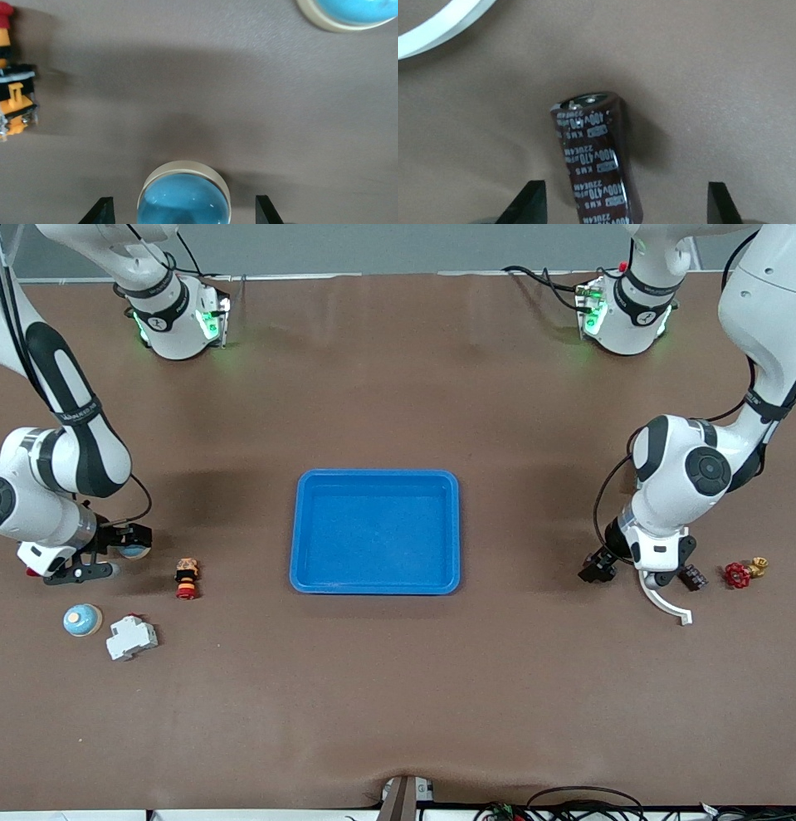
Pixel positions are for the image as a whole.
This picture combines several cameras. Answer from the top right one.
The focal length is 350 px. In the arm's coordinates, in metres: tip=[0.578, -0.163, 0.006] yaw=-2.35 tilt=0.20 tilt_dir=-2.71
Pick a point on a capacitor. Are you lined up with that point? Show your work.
Capacitor: pixel (595, 166)
Where the gripper would land: (626, 206)
Error right in the image ≈ -0.014 m
Error up in the image ≈ 0.027 m
Image right, in the arm's axes = (cos(yaw), sin(yaw)) = (cos(-2.35), sin(-2.35)) = (-0.703, -0.711)
Image up, in the arm's axes = (-sin(yaw), cos(yaw)) = (0.711, -0.703)
Move = error right * image right + error up * image up = -0.014 * (-0.703, -0.711) + 0.027 * (0.711, -0.703) = (0.029, -0.009) m
New position = tip + move = (0.578, -0.163) + (0.029, -0.009) = (0.607, -0.172) m
Distance to move = sqrt(0.029^2 + (-0.009)^2) = 0.030 m
Lined up (within 0.02 m)? 0.030 >= 0.02, so no
